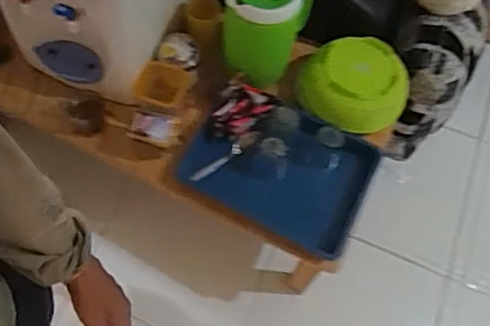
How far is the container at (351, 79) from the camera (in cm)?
121.0
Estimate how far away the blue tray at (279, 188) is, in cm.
115.7
